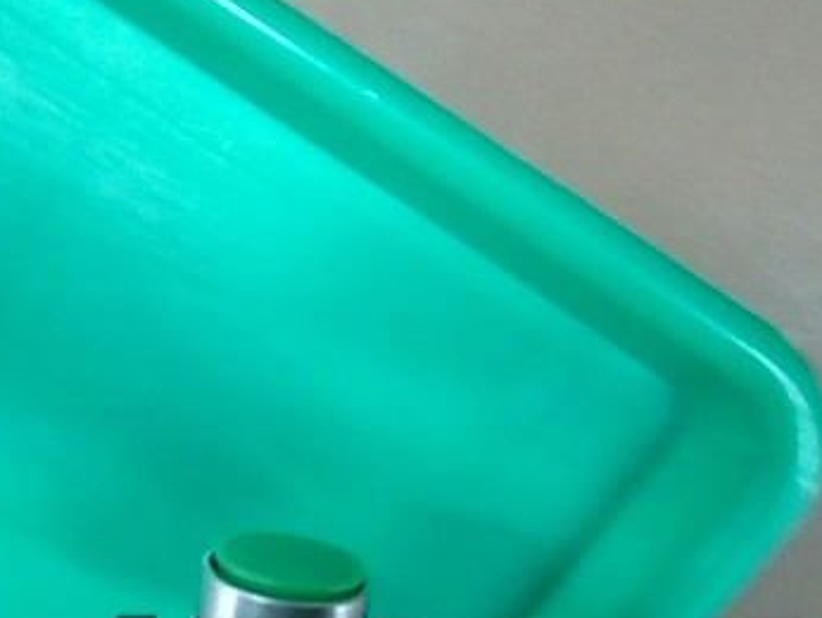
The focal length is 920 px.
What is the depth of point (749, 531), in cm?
18.2
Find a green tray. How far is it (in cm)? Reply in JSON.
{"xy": [179, 284], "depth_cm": 21.4}
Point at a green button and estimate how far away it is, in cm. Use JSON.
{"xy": [295, 569], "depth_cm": 14.1}
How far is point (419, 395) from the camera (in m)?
0.212
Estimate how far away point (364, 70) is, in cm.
17.4
